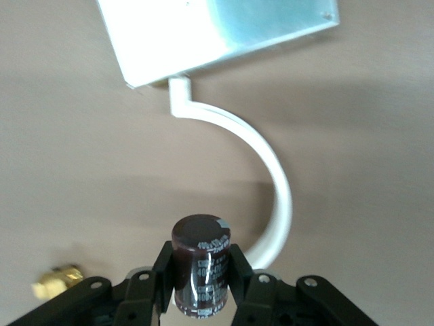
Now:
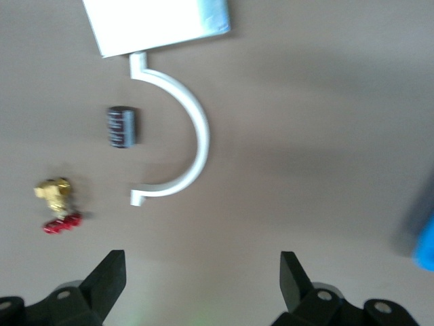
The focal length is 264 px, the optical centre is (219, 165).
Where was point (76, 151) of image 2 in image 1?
[91, 226]
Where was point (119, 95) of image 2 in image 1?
[151, 144]
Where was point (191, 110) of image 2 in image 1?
[266, 157]
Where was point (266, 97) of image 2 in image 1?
[377, 128]
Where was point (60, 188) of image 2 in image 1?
[68, 282]
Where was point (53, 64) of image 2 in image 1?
[60, 109]
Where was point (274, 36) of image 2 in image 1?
[392, 32]
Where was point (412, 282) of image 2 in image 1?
out of view
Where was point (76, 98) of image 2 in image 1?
[91, 153]
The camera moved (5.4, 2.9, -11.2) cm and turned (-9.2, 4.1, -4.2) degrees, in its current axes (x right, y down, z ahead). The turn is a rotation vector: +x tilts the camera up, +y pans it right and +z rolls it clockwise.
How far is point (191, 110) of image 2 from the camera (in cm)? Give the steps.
Match in image 1: (266, 157)
Lens distortion: small
Without the rotation = (266, 157) rotated by (9.2, -4.1, 4.2) degrees = (249, 117)
Disparity in x = 249 - 191 = 58 px
Pixels from centre = 249 - 219 = 30 px
Depth = (focal length * move right - pixels from centre * move ahead) / disparity = (264 * 5.4 - 30 * (-11.2)) / 58 = (1425.6 - (-336)) / 58 = 1761.6 / 58 = 30.4 cm
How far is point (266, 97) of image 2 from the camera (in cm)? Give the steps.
Match in image 1: (377, 128)
Lens distortion: small
Without the rotation = (377, 128) rotated by (9.2, -4.1, 4.2) degrees = (361, 97)
Disparity in x = 361 - 266 = 95 px
Pixels from centre = 361 - 219 = 142 px
Depth = (focal length * move right - pixels from centre * move ahead) / disparity = (264 * 5.4 - 142 * (-11.2)) / 95 = (1425.6 - (-1590.4)) / 95 = 3016 / 95 = 31.7 cm
